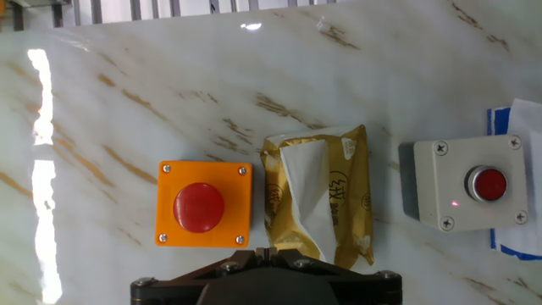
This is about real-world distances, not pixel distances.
As the crow flies, the point at (521, 97) to the point at (271, 76) is 10.1 inches.
The range from the camera to the point at (293, 174) is 11.9 inches.
From the lens, the point at (276, 151) is about 13.5 inches away.
The range from the camera to the point at (498, 22) is 15.4 inches.
The scene depth at the point at (487, 270) is 15.3 inches.
The point at (271, 76) sits 15.3 inches from the camera.
From the viewpoint of this photo, the point at (198, 130) is 15.2 inches away.
